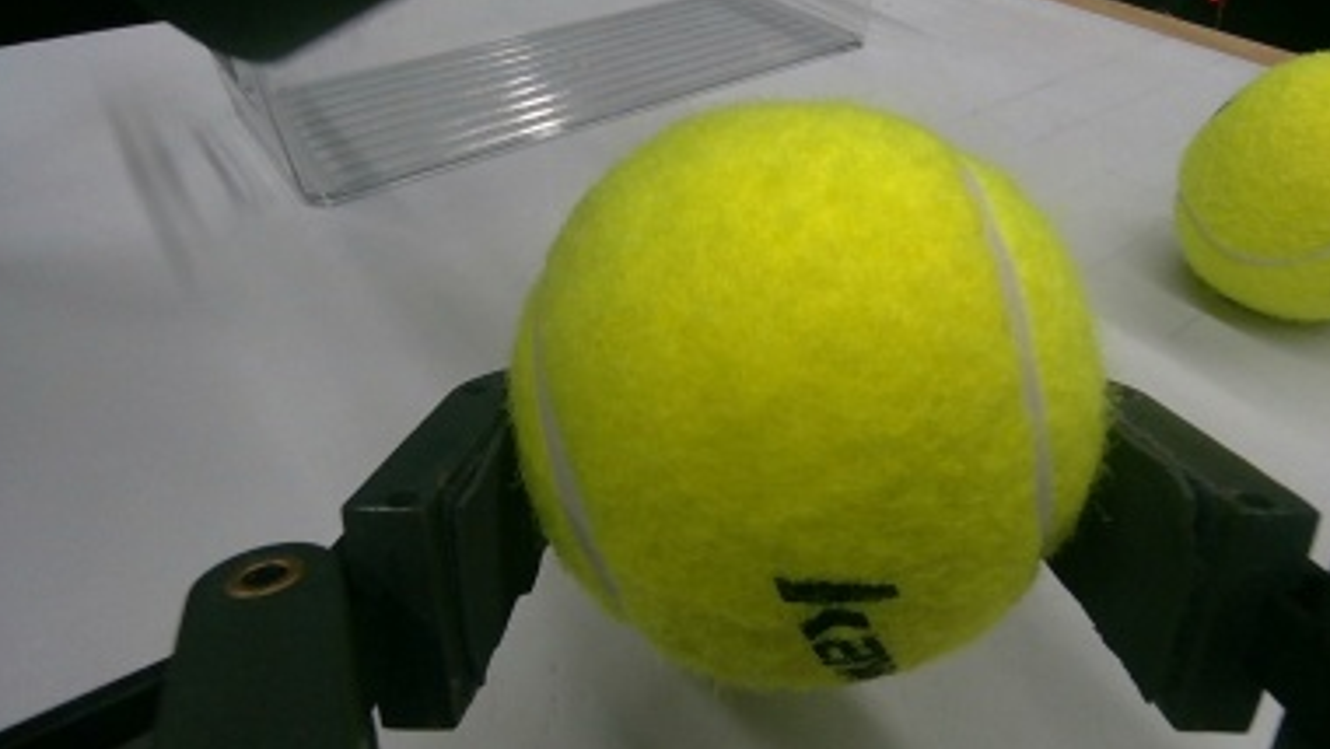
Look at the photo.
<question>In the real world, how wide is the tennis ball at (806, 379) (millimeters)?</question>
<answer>approximately 47 millimeters</answer>
